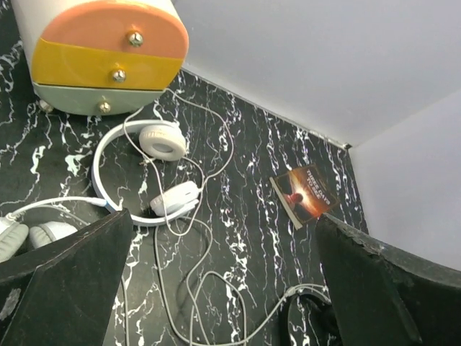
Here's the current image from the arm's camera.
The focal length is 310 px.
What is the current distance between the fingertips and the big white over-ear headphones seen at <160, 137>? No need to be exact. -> around 441 mm
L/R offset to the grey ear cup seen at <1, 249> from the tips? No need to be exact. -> left 242 mm
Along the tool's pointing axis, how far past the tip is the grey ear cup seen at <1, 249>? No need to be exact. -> around 71 mm
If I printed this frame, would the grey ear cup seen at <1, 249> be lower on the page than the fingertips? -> yes
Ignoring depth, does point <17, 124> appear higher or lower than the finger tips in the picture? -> higher
